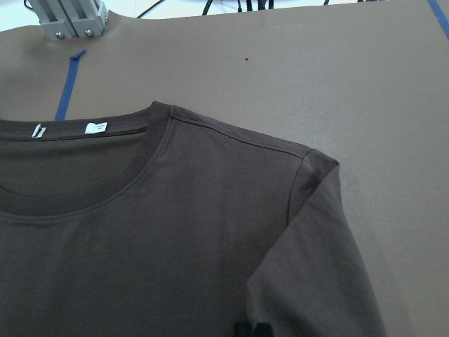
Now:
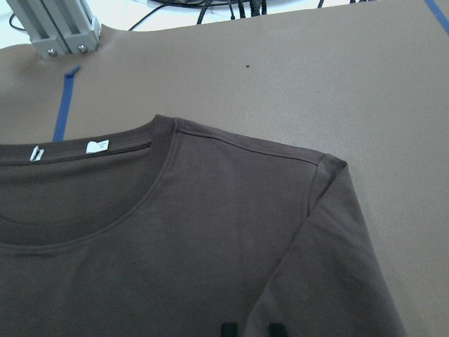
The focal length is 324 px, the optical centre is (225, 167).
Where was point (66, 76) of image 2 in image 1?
[71, 58]
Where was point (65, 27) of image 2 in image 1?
[73, 11]
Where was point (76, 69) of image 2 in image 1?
[81, 53]
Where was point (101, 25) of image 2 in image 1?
[108, 11]
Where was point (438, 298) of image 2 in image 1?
[405, 291]
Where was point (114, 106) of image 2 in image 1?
[115, 90]
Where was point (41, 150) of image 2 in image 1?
[43, 128]
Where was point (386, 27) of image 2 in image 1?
[386, 28]
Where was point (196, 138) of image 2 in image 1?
[190, 126]
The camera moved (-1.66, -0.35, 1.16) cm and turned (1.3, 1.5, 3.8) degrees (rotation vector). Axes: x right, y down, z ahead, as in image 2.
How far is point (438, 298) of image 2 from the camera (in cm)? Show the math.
Match in image 1: (405, 291)
Lens distortion: small
Corrected for the turn = (405, 291) rotated by (-1.3, -1.5, -3.8) degrees = (403, 286)
Disparity in x = 403 - 438 = -35 px
Pixels from centre = 403 - 225 = 178 px
Depth = (focal length × move right - pixels from centre × move ahead) / disparity = (324 × (-1.66) - 178 × 1.16) / (-35) = (-537.84 - 206.48) / (-35) = -744.32 / (-35) = 21.3 cm
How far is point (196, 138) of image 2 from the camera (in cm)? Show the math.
Match in image 1: (190, 126)
Lens distortion: small
Corrected for the turn = (190, 126) rotated by (-1.3, -1.5, -3.8) degrees = (179, 136)
Disparity in x = 179 - 196 = -17 px
Pixels from centre = 179 - 225 = -46 px
Depth = (focal length × move right - pixels from centre × move ahead) / disparity = (324 × (-1.66) - (-46) × 1.16) / (-17) = (-537.84 - (-53.36)) / (-17) = -484.48 / (-17) = 28.5 cm
